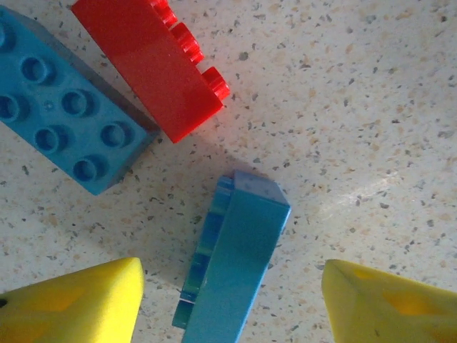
Which side of the fingers is the larger blue lego @ (61, 113) on, and how far over? A rough figure will do. Reply in plain English. Answer: Seen from the wrist camera, the larger blue lego @ (61, 113) is offset from the fingertips by 59 mm to the left.
Relative to the hand, does the red lego @ (154, 64) fall on the left or right? Reply in plain English. Answer: The red lego @ (154, 64) is positioned to the gripper's left.
fingertips to the small blue lego @ (235, 265), full move in tool frame pls
A rough figure will do. Reply in plain English. Answer: The end effector reaches the small blue lego @ (235, 265) with its fingertips after moving 1 mm to the right, 3 mm up and 0 mm forward.
Tell me how much farther the gripper must advance to line up with the red lego @ (154, 64). A rough figure will do. Reply in plain English. Answer: The forward offset of the red lego @ (154, 64) from the gripper's fingertips along the tool axis is 17 mm.
State the up/down offset of the larger blue lego @ (61, 113) from the gripper's pointing line in the gripper's frame. A rough figure will do. Reply in plain English. Answer: The gripper-frame vertical offset from the gripper line to the larger blue lego @ (61, 113) comes out to 47 mm up.
40 mm forward along the gripper axis — would that still leave it short of the larger blue lego @ (61, 113)? Answer: No
